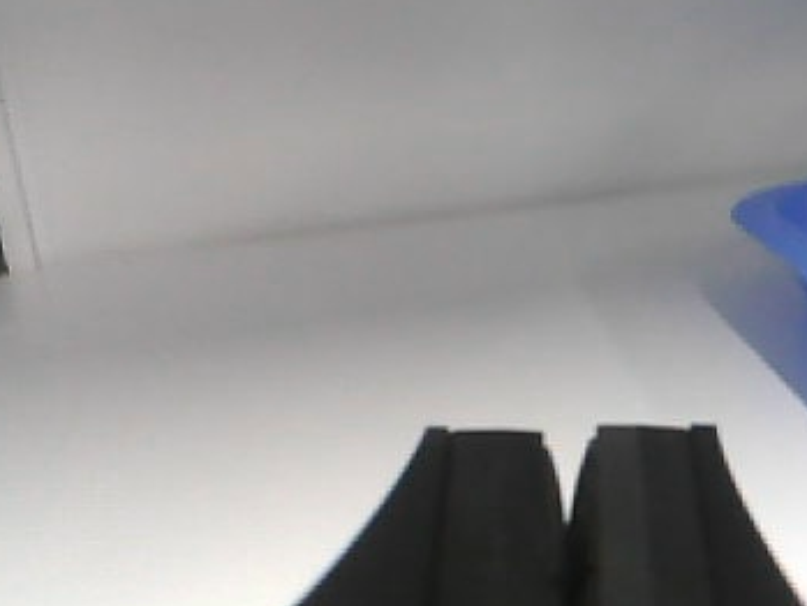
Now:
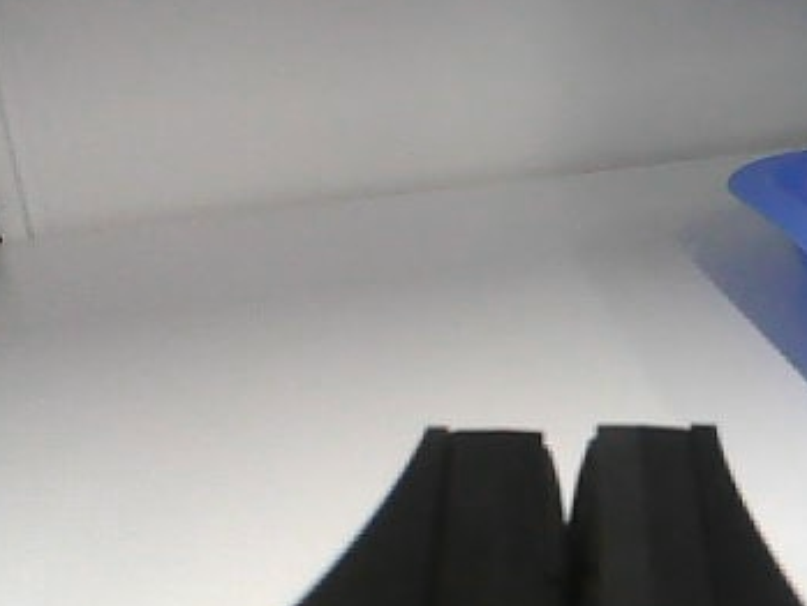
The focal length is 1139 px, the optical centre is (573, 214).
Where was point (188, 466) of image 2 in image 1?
[190, 496]
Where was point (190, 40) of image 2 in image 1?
[197, 71]
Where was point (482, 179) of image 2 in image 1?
[486, 208]
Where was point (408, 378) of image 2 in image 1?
[410, 407]
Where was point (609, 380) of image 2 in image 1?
[611, 409]
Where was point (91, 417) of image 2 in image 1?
[94, 447]
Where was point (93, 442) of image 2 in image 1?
[96, 472]
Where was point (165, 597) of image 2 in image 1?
out of view
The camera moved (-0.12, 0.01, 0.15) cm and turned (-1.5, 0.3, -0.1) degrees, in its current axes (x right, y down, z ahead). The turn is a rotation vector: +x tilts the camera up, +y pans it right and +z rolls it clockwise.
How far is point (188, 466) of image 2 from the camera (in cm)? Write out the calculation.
Same point in image 1: (190, 496)
Lens distortion: small
Without the rotation = (190, 496) rotated by (1.5, -0.3, 0.1) degrees = (185, 464)
Parallax in x = 185 - 188 = -3 px, too small to triangulate
Depth by eye ≈ 26.5 cm
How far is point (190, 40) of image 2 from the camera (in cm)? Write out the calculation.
Same point in image 1: (197, 71)
Lens distortion: small
Without the rotation = (197, 71) rotated by (1.5, -0.3, 0.1) degrees = (189, 40)
Parallax in x = 189 - 190 = -1 px, too small to triangulate
Depth by eye ≈ 47.5 cm
